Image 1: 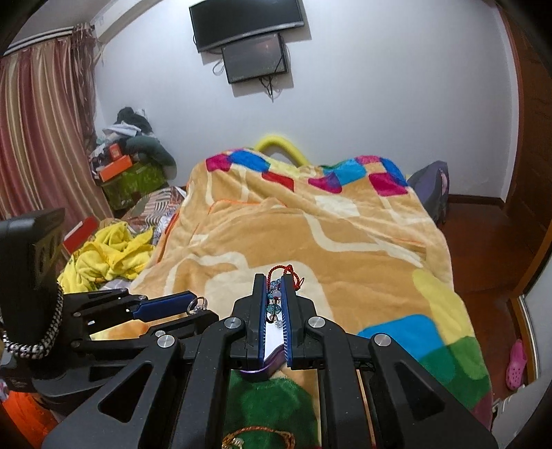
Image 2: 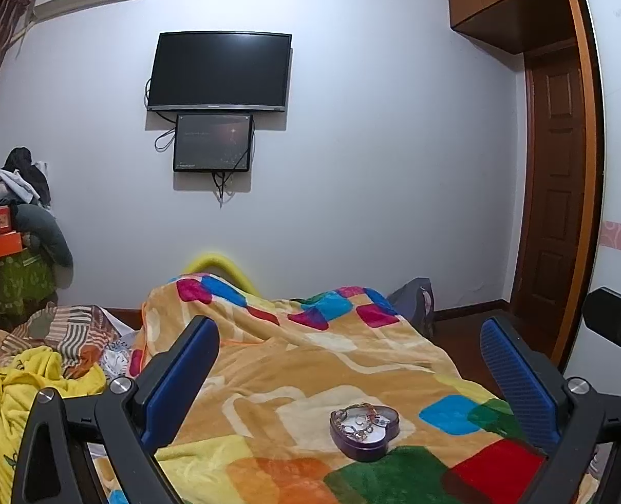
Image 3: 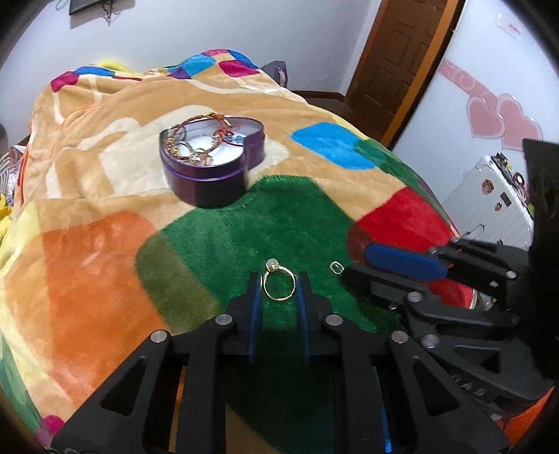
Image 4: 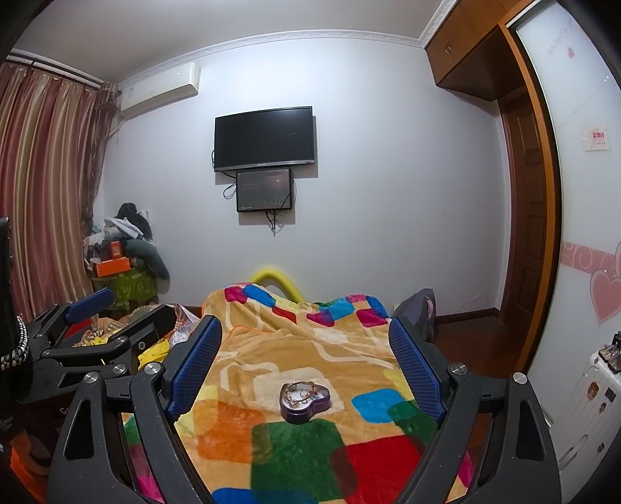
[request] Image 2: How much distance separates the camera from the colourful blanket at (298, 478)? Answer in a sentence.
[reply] I'd say 0.308 meters.
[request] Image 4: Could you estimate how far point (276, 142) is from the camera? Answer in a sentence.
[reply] Point (276, 142) sits about 1.519 meters away.
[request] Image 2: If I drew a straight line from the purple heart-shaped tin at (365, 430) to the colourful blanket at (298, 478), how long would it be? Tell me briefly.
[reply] roughly 0.131 meters
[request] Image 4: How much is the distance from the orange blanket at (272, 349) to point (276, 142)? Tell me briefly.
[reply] Best guess: 1.392 meters.
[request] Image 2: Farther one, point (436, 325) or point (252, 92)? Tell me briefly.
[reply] point (436, 325)
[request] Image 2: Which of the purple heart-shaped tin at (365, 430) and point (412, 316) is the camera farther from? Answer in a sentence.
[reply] That would be point (412, 316).
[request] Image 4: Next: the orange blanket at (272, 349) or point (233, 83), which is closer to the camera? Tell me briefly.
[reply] The orange blanket at (272, 349), I think.
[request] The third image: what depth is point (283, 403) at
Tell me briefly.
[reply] Looks like 0.079 meters.
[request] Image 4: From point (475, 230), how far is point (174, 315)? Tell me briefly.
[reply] Somewhere around 2.131 meters.
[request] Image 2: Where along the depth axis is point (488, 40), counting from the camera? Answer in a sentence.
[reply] It's roughly 1.597 meters from the lens.
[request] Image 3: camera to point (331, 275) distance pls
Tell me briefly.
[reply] Close to 0.134 meters.
